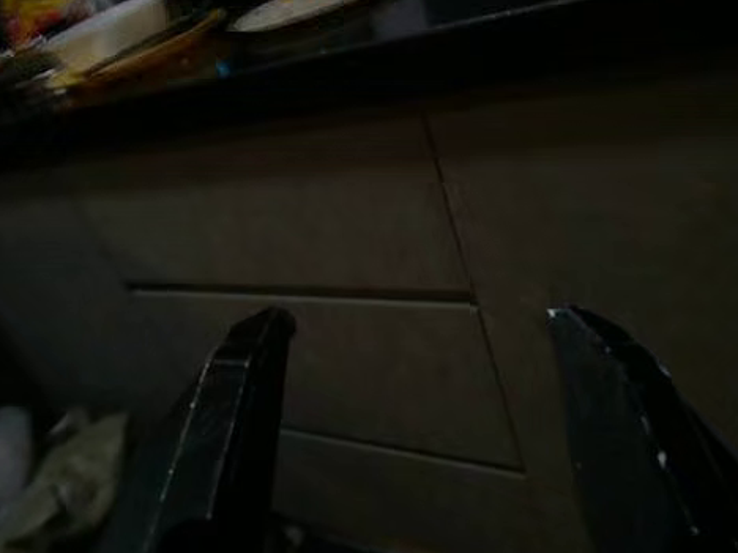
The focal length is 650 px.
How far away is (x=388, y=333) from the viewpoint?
0.65 meters

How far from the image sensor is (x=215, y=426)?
7.7cm

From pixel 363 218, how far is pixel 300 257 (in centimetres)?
9.7

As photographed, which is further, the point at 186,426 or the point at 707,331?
the point at 707,331

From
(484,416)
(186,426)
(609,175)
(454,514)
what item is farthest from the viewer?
(454,514)

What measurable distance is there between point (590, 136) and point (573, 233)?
0.08m

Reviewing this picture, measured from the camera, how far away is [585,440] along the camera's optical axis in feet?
0.31

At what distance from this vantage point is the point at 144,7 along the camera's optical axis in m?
0.70

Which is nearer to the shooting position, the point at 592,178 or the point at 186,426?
the point at 186,426

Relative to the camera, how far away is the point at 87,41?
2.210 ft

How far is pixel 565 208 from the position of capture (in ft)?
1.55

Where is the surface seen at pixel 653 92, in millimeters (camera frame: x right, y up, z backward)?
(177, 115, -393)

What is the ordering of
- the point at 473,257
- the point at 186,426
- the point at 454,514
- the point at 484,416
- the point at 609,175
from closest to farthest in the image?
the point at 186,426, the point at 609,175, the point at 473,257, the point at 484,416, the point at 454,514

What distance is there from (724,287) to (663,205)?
0.08 m

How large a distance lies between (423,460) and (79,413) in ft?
1.91

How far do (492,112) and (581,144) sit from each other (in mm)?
65

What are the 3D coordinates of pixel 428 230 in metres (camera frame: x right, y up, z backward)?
(0.050, 0.040, -0.545)

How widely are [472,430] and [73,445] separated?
0.59 meters

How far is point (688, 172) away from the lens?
41.5 centimetres

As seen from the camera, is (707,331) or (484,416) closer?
(707,331)

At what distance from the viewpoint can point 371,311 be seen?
25.15 inches

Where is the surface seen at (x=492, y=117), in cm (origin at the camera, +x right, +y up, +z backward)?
(8.8, 11.4, -45.3)

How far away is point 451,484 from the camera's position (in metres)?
0.78
